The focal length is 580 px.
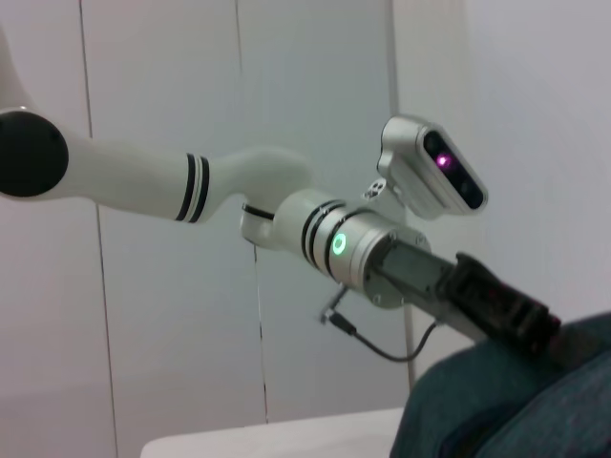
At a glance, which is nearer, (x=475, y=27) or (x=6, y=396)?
(x=475, y=27)

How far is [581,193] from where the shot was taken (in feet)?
2.291

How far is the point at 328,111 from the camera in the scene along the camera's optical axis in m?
1.363

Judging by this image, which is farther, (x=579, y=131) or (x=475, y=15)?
(x=475, y=15)

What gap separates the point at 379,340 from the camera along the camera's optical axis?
4.581ft

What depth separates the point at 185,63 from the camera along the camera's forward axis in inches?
53.06

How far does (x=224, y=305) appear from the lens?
138.7cm

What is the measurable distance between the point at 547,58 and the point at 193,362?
1025mm

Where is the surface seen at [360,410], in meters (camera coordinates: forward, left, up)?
(1.407, -0.117, -0.437)

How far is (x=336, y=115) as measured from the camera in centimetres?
136.4

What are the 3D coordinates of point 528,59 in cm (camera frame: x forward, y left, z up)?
(78.3, -29.0, 23.0)

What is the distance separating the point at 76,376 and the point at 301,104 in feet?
2.734

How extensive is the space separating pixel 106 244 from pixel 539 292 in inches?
38.42

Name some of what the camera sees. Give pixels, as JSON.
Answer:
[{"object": "bag", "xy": [516, 401]}]

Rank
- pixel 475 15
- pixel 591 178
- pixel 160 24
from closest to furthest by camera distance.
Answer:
pixel 591 178 → pixel 475 15 → pixel 160 24

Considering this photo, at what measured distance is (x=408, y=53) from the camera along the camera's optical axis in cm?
123.2

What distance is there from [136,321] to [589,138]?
1071mm

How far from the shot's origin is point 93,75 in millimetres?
1340
